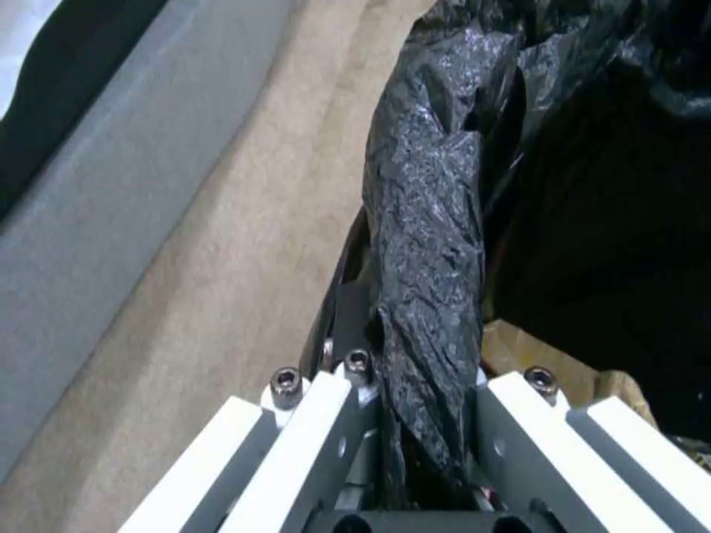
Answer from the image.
What depth would a depth sensor at the camera report for pixel x=50, y=413?
It's roughly 42cm from the lens.

What depth would a depth sensor at the camera report for pixel x=111, y=282?
It's roughly 44cm from the lens.

What depth would a depth sensor at the camera report for pixel x=238, y=363?
It's roughly 45cm from the lens.

What depth would a depth sensor at the camera report for pixel x=178, y=109?
It's roughly 45cm from the lens.

